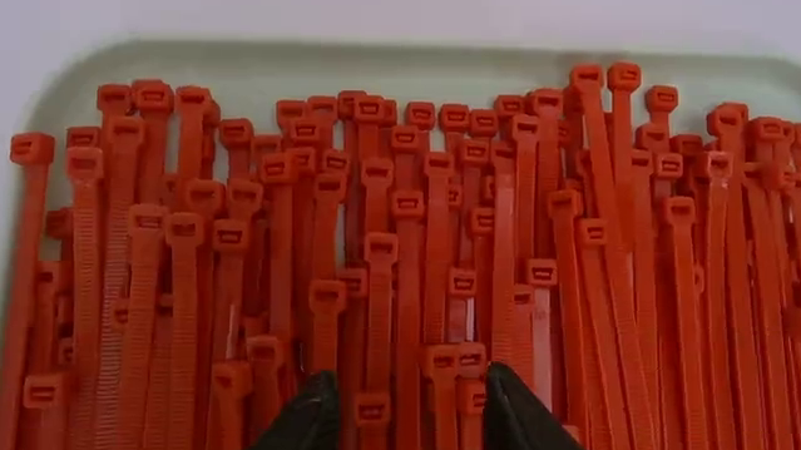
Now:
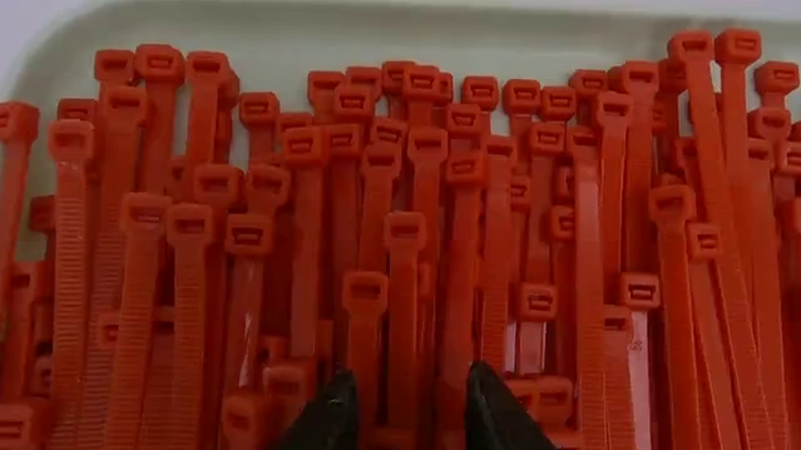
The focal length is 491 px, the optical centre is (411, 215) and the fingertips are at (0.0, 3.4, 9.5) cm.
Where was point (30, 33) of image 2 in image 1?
[39, 70]
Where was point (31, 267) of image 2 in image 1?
[53, 266]
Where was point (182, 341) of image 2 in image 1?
[179, 321]
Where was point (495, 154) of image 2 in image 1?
[435, 167]
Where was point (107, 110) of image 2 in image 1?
[111, 137]
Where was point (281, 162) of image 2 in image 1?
[256, 178]
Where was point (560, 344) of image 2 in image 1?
[479, 316]
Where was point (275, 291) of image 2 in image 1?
[253, 279]
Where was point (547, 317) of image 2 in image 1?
[468, 295]
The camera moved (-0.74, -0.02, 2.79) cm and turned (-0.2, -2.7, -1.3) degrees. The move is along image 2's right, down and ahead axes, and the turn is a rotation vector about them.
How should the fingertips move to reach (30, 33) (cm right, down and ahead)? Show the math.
Same point in image 1: (39, 70)
Lens distortion: small
Corrected for the turn = (39, 70) rotated by (0.2, 2.7, 1.3) degrees = (77, 65)
Shift in x = 77 − 30 = 47 px
Pixels from centre = 77 − 411 = -334 px
Depth = (focal length × move right − pixels from centre × move ahead) / shift = (491 × (-0.74) − (-334) × 2.79) / 47 = (-363.34 − (-931.86)) / 47 = 568.52 / 47 = 12.1 cm
Right of the camera ≈ -9.5 cm
Down from the camera ≈ -4.6 cm
Offset = (right, down, depth) − fingertips = (-9.5, -4.6, 12.1) − (0.0, 3.4, 9.5) = (-9.5, -8.0, 2.6) cm
Between the fingers? no
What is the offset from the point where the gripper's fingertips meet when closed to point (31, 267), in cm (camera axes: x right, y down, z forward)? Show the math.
Same point in image 1: (53, 266)
Lens distortion: small
Corrected for the turn = (53, 266) rotated by (0.2, 2.7, 1.3) degrees = (86, 255)
Shift in x = 86 − 31 = 55 px
Pixels from centre = 86 − 411 = -325 px
Depth = (focal length × move right − pixels from centre × move ahead) / shift = (491 × (-0.74) − (-325) × 2.79) / 55 = (-363.34 − (-906.75)) / 55 = 543.41 / 55 = 9.9 cm
Right of the camera ≈ -7.8 cm
Down from the camera ≈ 1.1 cm
Offset = (right, down, depth) − fingertips = (-7.8, 1.1, 9.9) − (0.0, 3.4, 9.5) = (-7.8, -2.3, 0.4) cm
Between the fingers? no
